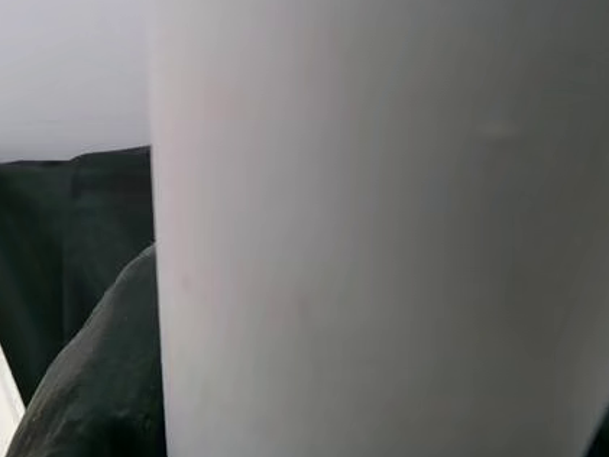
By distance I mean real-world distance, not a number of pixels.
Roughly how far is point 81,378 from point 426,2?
4.9 centimetres

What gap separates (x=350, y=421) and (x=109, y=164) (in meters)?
0.445

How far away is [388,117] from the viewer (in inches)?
1.81

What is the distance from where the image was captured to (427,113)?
0.151 ft

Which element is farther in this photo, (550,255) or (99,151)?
(99,151)

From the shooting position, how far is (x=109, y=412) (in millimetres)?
58

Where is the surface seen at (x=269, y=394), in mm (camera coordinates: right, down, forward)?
(-3, 16, 58)

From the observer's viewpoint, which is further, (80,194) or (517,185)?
(80,194)

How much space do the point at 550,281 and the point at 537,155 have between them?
12mm

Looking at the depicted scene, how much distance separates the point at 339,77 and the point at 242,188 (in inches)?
0.51

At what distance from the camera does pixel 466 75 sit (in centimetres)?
4.5

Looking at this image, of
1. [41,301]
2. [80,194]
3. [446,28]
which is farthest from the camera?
[80,194]

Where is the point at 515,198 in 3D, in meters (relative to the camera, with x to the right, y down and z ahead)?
(0.017, -0.003, 0.050)

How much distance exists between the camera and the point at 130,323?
0.064 meters

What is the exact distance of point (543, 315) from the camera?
0.055 metres

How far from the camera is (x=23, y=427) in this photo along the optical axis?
0.061 meters

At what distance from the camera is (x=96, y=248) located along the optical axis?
402 mm
